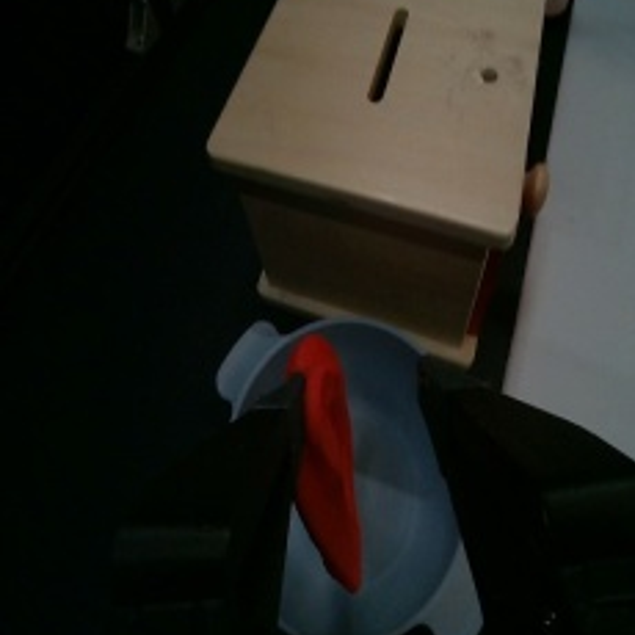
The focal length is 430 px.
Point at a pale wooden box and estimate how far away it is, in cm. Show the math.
Location: (387, 205)
Endpoints: (237, 81), (523, 175)
Apparent size = sqrt((523 - 237)^2 + (175 - 81)^2) = 301 px
Physical size ≈ 15.4 cm
Depth = focal length * physical size / apparent size = 430 * 15.4 / 301 = 22.0 cm
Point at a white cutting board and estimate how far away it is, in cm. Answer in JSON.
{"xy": [608, 340], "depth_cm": 28.1}
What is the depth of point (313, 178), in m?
0.208
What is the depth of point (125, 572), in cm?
6.9
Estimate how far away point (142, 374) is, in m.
0.295
